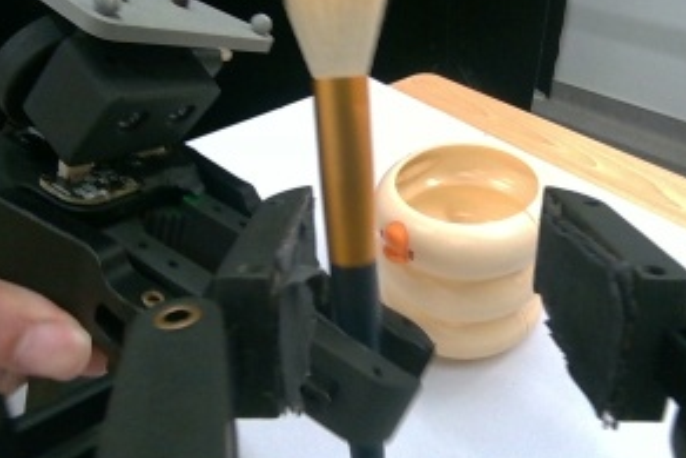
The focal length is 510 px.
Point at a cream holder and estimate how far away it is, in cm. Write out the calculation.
Pixel: (461, 191)
Opposite edges: (459, 144), (459, 358)
Size in pixels = 358 - 144 = 214 px
Physical size ≈ 12.5 cm
Distance from the camera = focal length * physical size / size in pixels = 510 * 12.5 / 214 = 29.8 cm
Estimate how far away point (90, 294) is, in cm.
12.9
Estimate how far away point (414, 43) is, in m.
1.426
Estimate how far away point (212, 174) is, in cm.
18.1
